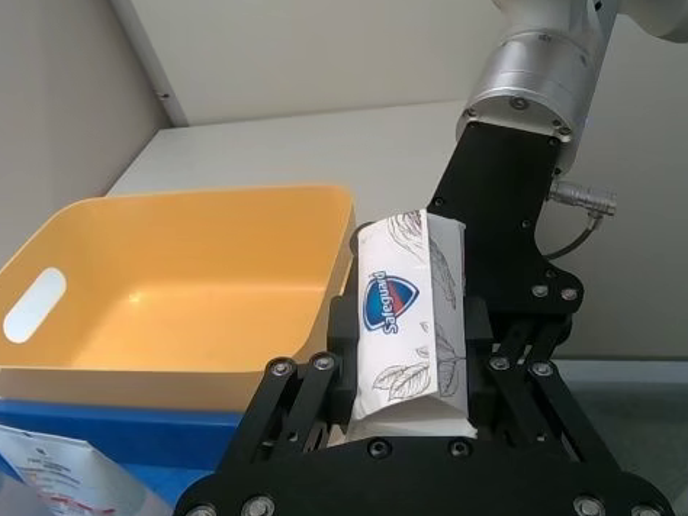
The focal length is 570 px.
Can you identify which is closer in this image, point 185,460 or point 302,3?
point 185,460

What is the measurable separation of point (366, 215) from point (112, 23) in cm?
51.5

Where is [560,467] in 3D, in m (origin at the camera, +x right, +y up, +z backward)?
(0.043, -0.042, -0.110)

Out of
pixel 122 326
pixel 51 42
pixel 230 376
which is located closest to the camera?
pixel 230 376

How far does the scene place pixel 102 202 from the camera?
1.858ft

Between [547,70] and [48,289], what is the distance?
20.85 inches

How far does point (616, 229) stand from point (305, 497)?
1022 mm

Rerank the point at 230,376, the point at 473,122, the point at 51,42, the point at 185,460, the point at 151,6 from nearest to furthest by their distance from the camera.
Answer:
the point at 473,122 < the point at 230,376 < the point at 185,460 < the point at 51,42 < the point at 151,6

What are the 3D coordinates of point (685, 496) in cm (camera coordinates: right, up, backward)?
(67.6, -47.3, -107.6)

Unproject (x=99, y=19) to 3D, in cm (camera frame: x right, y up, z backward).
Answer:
(-35.3, 34.6, -84.5)

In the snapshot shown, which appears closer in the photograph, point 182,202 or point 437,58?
point 182,202

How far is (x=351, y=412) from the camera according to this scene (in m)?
0.15

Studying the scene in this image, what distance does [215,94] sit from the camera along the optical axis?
940 millimetres

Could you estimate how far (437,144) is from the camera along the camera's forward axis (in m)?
0.77

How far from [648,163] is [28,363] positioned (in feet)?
2.93

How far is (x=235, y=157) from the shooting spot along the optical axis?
0.87 meters

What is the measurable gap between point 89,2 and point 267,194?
544 mm

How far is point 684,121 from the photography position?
831 millimetres

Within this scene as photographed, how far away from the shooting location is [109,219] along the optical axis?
22.80 inches

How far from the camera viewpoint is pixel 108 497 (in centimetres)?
29.0

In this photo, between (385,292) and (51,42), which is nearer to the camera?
(385,292)

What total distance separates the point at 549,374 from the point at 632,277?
105.0 centimetres

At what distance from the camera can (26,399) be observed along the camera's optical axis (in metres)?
0.46
